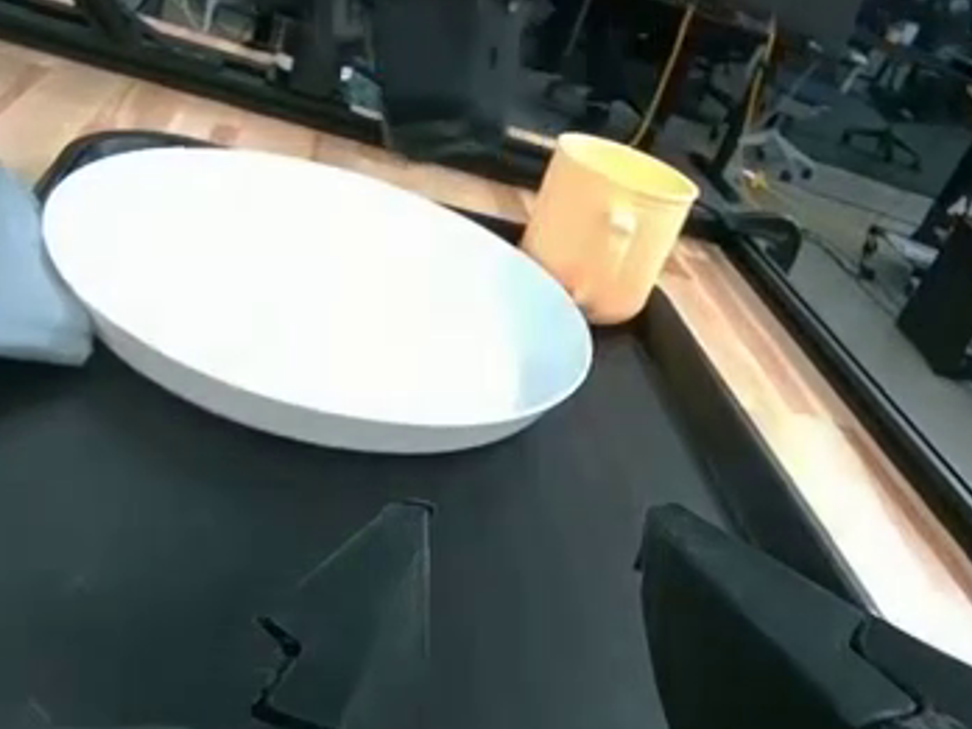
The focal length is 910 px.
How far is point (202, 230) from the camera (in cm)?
46.2
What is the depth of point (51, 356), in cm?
32.5
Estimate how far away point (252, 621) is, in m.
0.277
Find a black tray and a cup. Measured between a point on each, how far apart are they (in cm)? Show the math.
Black tray: at (43, 540), depth ≈ 27.8 cm
Cup: at (615, 196), depth ≈ 50.5 cm
Difference across the image ≈ 26.3 cm
Depth difference = 50.5 − 27.8 = 22.7 cm
Distance = √(difference across the image² + depth difference²) = √(26.3² + 22.7²) = 34.7 cm
